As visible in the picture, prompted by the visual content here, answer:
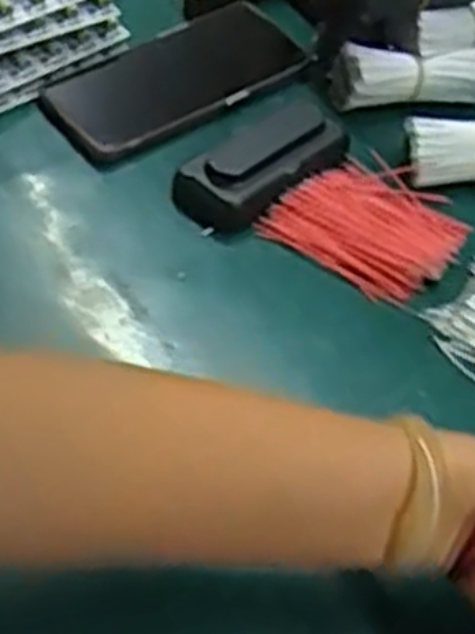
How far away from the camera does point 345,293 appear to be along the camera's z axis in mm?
539

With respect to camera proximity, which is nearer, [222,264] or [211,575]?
[211,575]

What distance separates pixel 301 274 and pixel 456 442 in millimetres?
175

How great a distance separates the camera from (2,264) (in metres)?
0.527

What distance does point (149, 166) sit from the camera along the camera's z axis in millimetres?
590

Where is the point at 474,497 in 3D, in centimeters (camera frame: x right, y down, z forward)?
(8.7, 6.6, 38.4)

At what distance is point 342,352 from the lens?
51.6 centimetres

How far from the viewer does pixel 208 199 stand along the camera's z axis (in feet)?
1.810

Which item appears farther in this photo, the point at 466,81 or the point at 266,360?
the point at 466,81

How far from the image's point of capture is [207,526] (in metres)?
0.369

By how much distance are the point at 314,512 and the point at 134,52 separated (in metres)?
0.375

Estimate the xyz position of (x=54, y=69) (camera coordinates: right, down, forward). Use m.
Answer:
(-0.114, -0.154, 0.620)

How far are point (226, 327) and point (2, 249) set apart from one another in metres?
0.127

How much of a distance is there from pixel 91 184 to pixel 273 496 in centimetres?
26.4

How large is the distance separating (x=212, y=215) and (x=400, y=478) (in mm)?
221

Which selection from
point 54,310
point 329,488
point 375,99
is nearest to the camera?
point 329,488

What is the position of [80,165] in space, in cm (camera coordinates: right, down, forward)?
(-9.1, -8.8, 58.4)

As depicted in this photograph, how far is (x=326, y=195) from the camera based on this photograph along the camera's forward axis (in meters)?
0.561

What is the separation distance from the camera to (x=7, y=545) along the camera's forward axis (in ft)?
1.132

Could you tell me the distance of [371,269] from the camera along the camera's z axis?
54.4cm

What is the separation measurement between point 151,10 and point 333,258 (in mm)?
237

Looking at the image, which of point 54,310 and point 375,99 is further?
point 375,99

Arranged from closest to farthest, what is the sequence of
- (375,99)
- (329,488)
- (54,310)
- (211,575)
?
(329,488), (211,575), (54,310), (375,99)
